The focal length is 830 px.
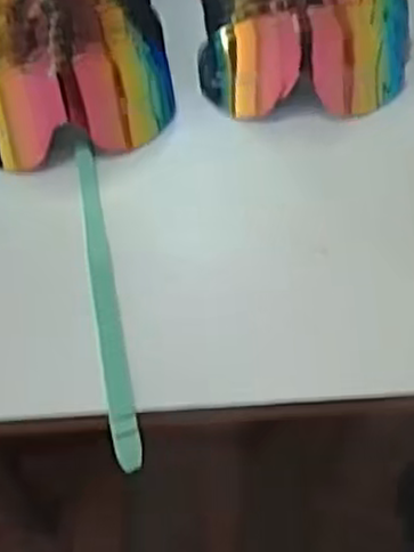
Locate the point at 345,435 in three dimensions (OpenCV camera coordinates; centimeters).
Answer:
(19.8, 22.7, 117.6)

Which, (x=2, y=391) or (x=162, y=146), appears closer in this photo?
(x=162, y=146)

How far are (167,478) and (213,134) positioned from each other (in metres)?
0.75

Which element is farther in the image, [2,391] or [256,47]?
[2,391]

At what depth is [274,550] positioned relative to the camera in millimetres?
1109

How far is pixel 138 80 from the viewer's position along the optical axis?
53.2 centimetres

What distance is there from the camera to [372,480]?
115.3 cm

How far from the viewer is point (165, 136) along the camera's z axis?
52.0 centimetres

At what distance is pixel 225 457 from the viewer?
114.5 cm

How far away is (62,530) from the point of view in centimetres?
113.9

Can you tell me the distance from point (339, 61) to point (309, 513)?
0.77 meters

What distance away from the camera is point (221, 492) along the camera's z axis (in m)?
1.13

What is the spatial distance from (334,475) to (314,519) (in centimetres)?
6.9

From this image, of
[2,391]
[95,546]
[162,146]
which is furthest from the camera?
[95,546]

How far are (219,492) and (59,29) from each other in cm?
77.2

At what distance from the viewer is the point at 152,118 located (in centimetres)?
53.9

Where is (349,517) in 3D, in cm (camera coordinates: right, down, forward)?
(19.7, 33.2, 113.3)

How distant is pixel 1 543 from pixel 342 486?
0.51 meters

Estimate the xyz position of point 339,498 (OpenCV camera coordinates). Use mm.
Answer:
(185, 310, 1146)

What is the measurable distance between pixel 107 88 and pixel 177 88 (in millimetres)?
44

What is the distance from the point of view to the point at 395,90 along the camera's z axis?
0.53 metres

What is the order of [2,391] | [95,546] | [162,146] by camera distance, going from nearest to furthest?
[162,146]
[2,391]
[95,546]
